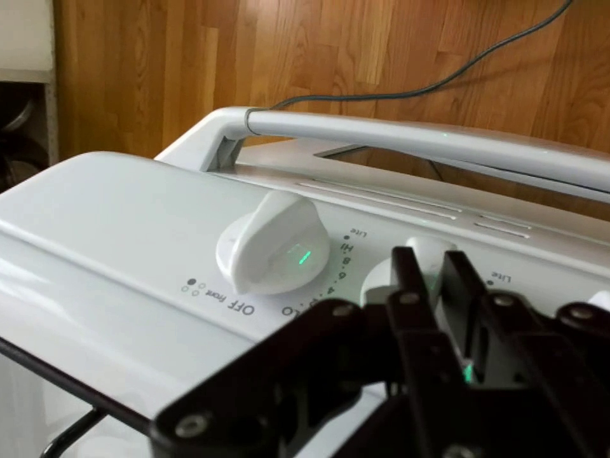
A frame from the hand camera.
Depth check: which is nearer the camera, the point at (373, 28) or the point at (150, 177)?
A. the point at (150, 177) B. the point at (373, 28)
A.
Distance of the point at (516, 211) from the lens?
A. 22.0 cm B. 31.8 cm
B.
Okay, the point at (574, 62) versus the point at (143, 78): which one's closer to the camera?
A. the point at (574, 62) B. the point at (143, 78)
A.
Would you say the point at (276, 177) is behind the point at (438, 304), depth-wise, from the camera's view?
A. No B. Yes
B.
